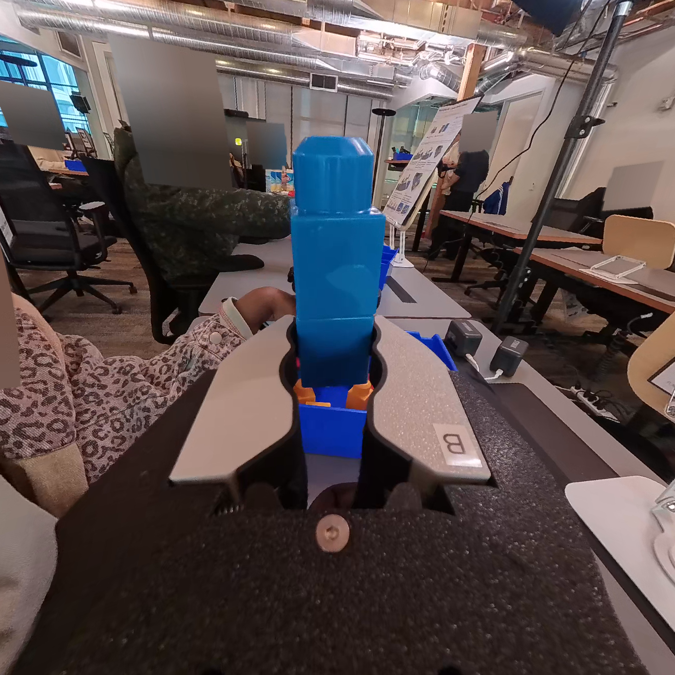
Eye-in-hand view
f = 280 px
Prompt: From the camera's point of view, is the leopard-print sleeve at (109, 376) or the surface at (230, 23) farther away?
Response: surface at (230, 23)

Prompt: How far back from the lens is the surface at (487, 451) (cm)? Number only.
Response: 6.9

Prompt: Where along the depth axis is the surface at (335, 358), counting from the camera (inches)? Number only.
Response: 4.8

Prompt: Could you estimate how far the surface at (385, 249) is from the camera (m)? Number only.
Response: 1.072

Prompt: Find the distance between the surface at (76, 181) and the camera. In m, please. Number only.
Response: 2.886

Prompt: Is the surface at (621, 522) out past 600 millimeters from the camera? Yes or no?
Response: no

